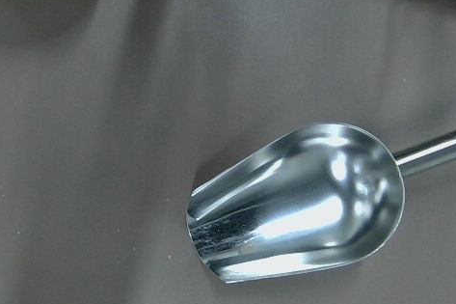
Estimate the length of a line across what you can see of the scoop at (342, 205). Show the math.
True size: about 9.9 cm
Endpoints: (330, 124), (352, 263)
Apparent size = sqrt((352 - 330)^2 + (263 - 124)^2) = 141 px
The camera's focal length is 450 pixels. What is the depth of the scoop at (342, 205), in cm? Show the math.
Depth = focal length * true size / apparent size = 450 * 9.9 / 141 = 31.6 cm
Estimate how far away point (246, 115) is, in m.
0.34
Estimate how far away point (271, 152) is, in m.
0.32
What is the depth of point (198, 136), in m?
0.34
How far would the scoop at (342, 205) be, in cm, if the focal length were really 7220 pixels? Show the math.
Depth = focal length * true size / apparent size = 7220 * 9.9 / 141 = 506.9 cm
